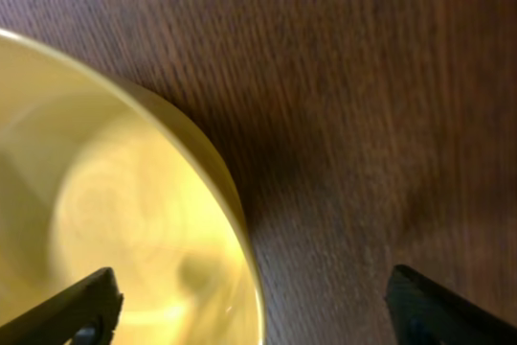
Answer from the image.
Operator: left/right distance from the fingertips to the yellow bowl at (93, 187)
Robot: Approximately 6 centimetres left.
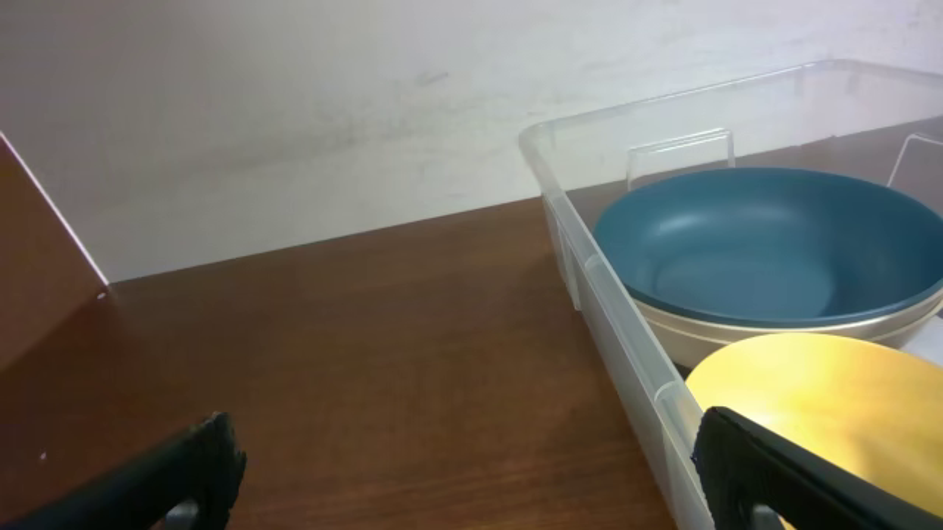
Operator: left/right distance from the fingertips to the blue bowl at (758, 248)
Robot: Approximately 22 centimetres right.
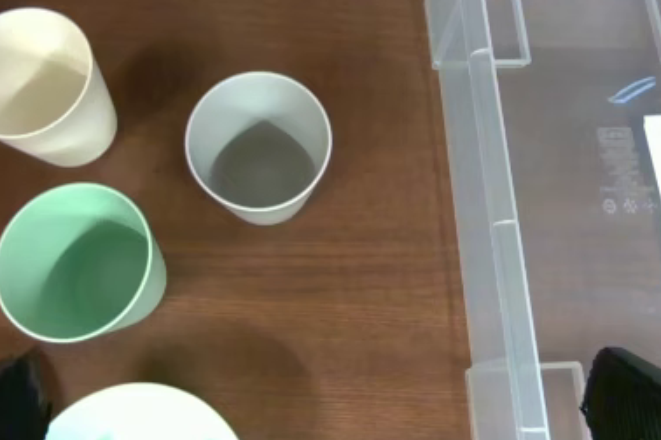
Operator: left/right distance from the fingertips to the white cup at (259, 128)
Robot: Approximately 4 centimetres left.
